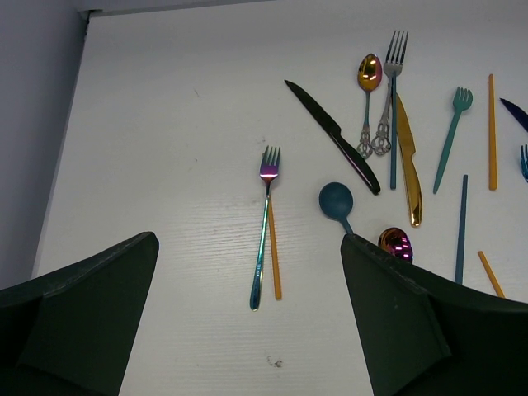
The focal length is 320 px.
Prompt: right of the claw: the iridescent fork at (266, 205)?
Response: Yes.

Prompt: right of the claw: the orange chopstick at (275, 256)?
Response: Yes.

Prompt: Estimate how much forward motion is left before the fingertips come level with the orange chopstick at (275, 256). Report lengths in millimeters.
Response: 110

